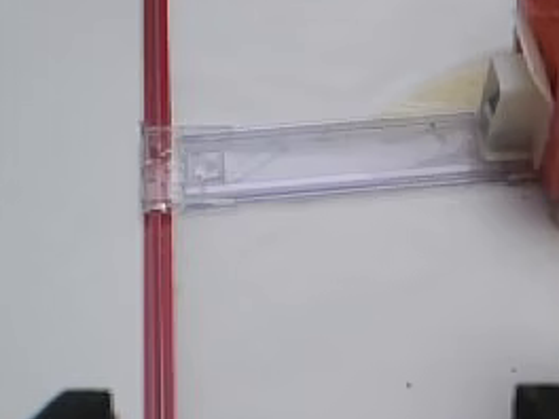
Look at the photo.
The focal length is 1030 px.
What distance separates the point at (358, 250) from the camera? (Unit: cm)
Around 38.7 centimeters

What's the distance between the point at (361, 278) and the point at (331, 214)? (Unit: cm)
Around 3.0 centimeters

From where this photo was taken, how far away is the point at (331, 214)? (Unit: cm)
Around 39.7 centimeters

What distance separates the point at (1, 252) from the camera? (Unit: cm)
Around 39.4 centimeters

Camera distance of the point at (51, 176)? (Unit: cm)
Around 41.3 centimeters

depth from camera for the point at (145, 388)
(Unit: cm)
Around 35.9 centimeters

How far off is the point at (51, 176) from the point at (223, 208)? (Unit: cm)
Around 7.0 centimeters

